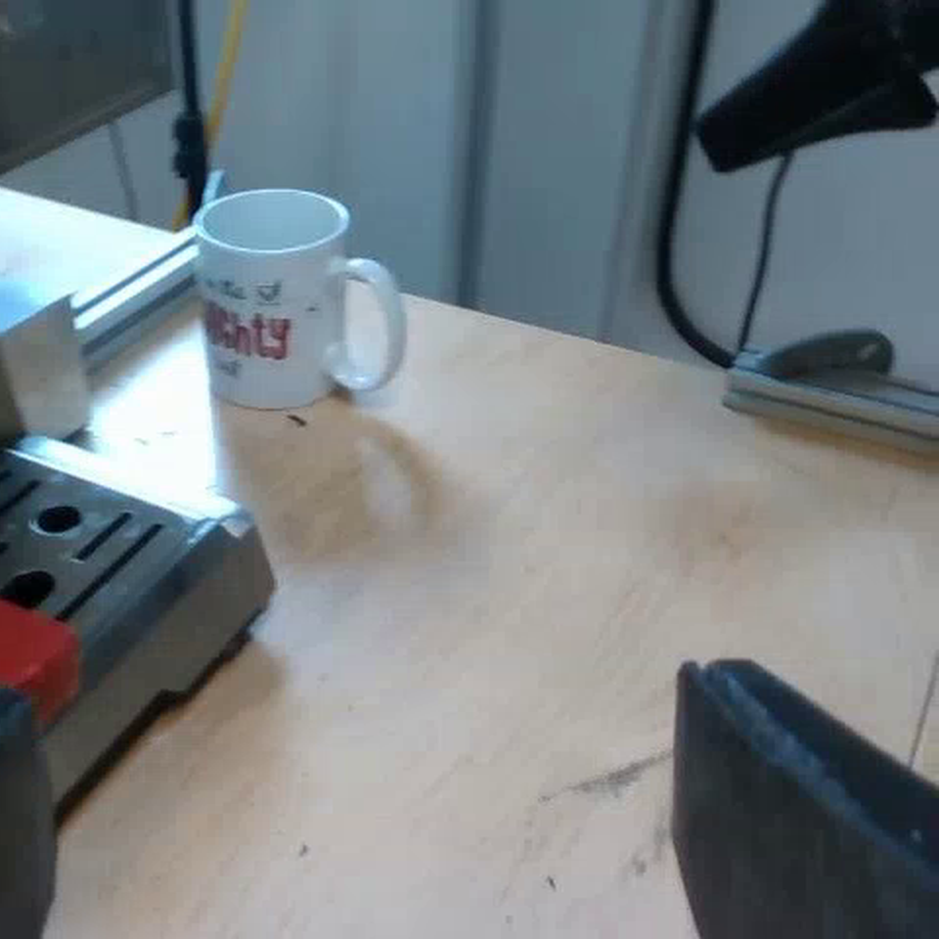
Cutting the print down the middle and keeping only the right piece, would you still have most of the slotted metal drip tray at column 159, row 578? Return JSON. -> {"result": "no"}
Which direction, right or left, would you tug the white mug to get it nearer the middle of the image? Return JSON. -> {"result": "right"}
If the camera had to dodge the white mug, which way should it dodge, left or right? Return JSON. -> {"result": "right"}
